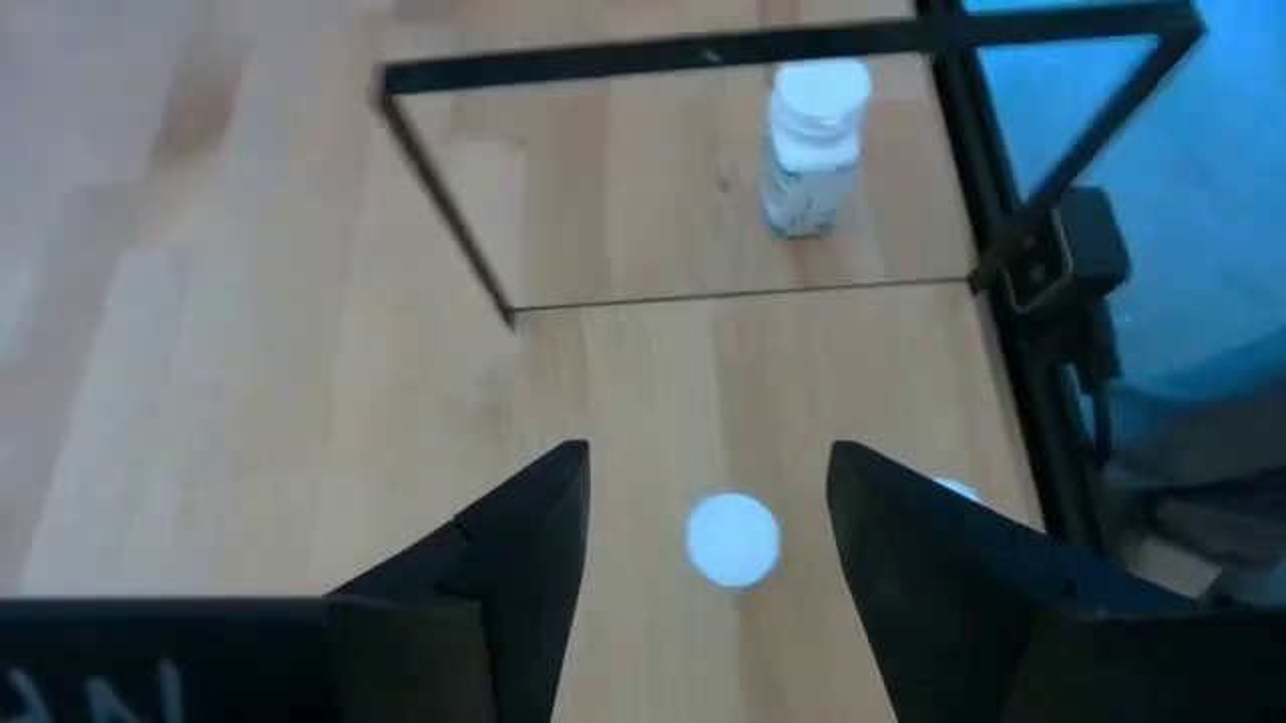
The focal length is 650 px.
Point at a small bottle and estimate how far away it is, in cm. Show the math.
Position in the image: (818, 97)
Opposite edges: (763, 141), (859, 152)
Apparent size = √((859 - 763)² + (152 - 141)²) = 97 px
Physical size ≈ 4.4 cm
Depth = focal length · physical size / apparent size = 650 · 4.4 / 97 = 29.5 cm
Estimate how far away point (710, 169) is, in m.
0.364
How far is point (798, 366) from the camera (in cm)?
27.0
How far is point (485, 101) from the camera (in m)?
0.392
